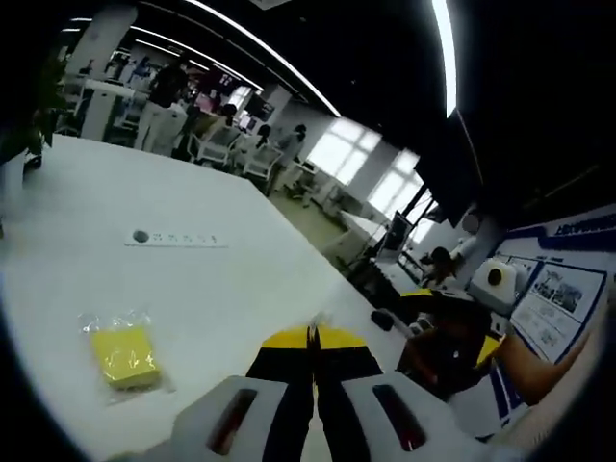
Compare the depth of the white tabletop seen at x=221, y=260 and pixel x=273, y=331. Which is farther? white tabletop seen at x=221, y=260
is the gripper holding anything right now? no, the gripper doesn't seem to be holding anything.
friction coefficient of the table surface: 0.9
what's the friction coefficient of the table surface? the table surface's friction coefficient is 0.9.
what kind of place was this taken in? it looks like a busy open-plan office or lab with people at desks.
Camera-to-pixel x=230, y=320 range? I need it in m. 0.348
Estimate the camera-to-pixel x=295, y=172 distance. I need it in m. 4.701
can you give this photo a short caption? gripper over an office table
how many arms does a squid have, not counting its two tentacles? eight arms
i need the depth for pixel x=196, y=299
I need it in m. 0.334
